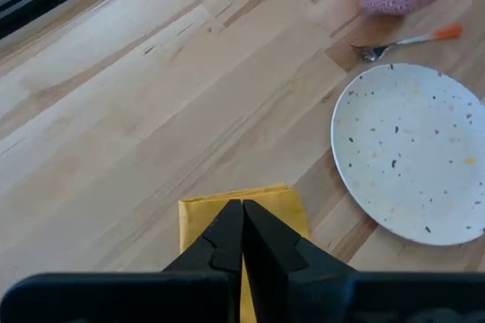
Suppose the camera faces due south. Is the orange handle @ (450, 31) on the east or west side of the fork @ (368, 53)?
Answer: West.
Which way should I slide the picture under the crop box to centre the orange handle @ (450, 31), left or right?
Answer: Left.
